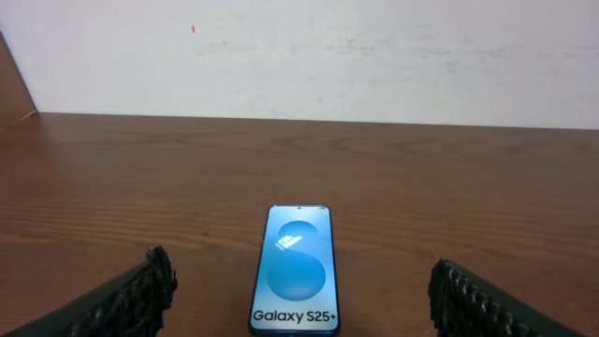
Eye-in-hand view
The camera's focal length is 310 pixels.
Q1. Aligning with the phone near <294, 310>. Lateral correction? Vertical correction in inches?
A1. left: 0.2, down: 5.8

Q2. how much further forward from the fingertips to the phone near <294, 310>
Use inches. Digits only.
A2. 4.2

